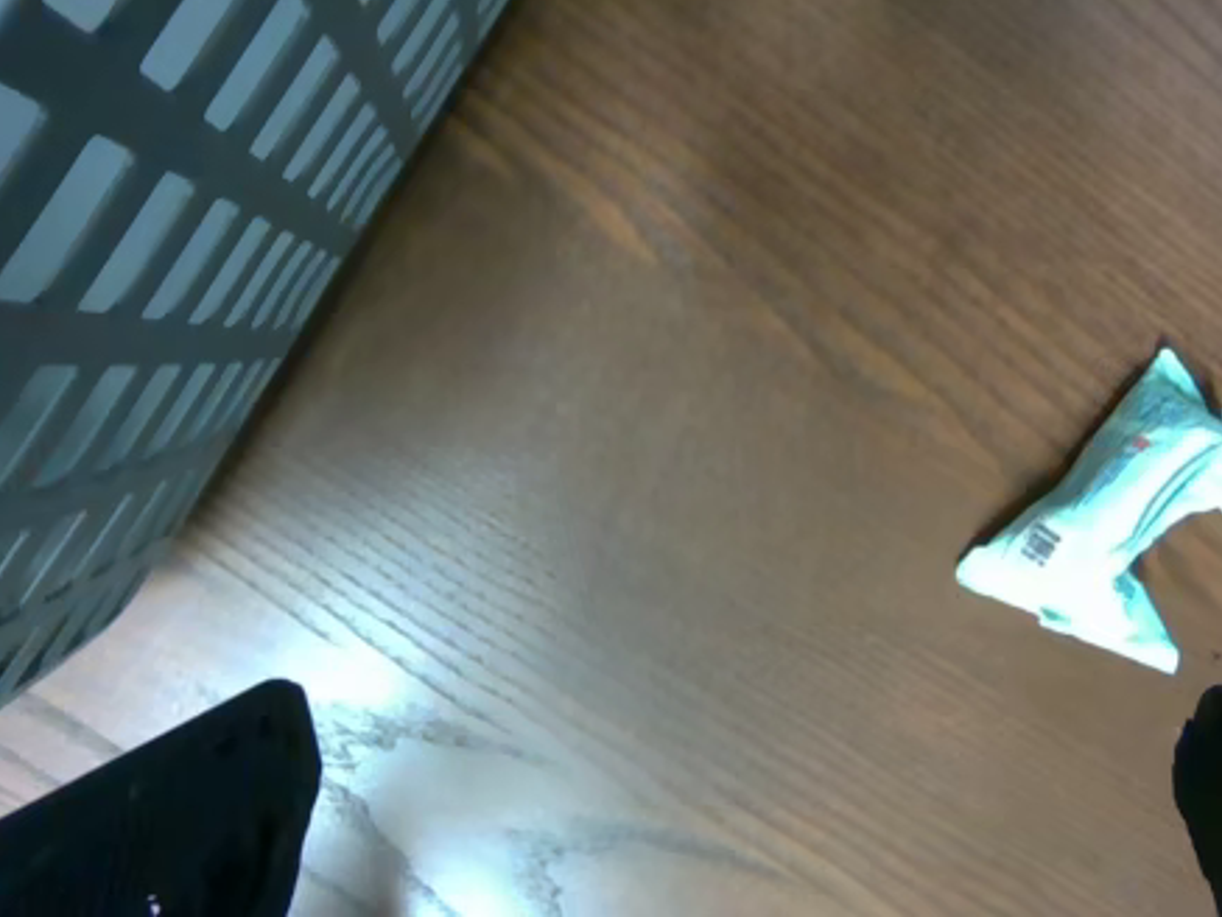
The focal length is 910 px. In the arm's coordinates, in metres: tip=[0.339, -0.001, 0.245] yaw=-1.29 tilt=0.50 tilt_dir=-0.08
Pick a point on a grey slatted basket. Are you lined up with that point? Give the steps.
Grey slatted basket: at (93, 255)
Where the gripper would land: (613, 508)
Error right in the picture ~ -0.091 m
Error up in the picture ~ 0.059 m
Picture right, in the arm's axes = (cos(yaw), sin(yaw)) = (cos(-1.29), sin(-1.29)) = (0.277, -0.961)
Picture up, in the arm's axes = (-sin(yaw), cos(yaw)) = (0.961, 0.277)
Move = error right * picture right + error up * picture up = -0.091 * (0.277, -0.961) + 0.059 * (0.961, 0.277) = (0.031, 0.104) m
Target = tip + move = (0.339, -0.001) + (0.031, 0.104) = (0.370, 0.103) m
Distance to move = sqrt(0.031**2 + 0.104**2) = 0.109 m
Lined up (within 0.02 m)? 0.109 >= 0.02, so no
